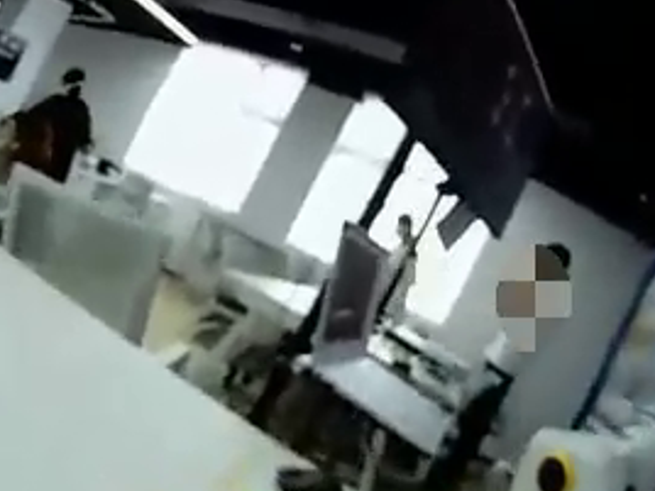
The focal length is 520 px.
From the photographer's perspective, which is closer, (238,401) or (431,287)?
(238,401)

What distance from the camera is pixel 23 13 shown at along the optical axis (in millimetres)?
4551

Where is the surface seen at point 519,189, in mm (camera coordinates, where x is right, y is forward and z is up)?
(442, 1132, 136)

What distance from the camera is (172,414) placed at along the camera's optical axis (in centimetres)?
63.8

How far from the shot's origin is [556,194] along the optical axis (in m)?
4.124

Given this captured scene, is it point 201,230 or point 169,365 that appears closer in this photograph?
point 169,365

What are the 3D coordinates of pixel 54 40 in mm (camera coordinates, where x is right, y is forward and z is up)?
(-3107, 5158, 2536)

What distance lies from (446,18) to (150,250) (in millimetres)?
694

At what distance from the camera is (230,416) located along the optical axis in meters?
0.733

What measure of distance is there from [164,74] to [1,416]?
5.342m

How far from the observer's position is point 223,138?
494.6 cm

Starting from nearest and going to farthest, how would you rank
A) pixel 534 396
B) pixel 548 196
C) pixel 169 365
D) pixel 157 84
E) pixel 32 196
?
pixel 32 196
pixel 169 365
pixel 534 396
pixel 548 196
pixel 157 84

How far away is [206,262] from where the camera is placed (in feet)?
13.733

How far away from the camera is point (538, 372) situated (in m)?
3.796

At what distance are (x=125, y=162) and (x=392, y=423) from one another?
5.008 m

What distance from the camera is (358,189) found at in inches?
181.93

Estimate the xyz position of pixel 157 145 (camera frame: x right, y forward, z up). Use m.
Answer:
(-1.717, 5.058, 1.061)

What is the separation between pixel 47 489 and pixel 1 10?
617.9cm

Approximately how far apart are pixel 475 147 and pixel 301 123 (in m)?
4.079

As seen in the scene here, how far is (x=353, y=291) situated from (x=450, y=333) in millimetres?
3392

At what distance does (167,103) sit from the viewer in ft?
16.774

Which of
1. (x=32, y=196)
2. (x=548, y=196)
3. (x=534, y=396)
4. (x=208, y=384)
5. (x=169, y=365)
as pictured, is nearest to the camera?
(x=32, y=196)

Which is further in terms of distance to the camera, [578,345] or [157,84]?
[157,84]
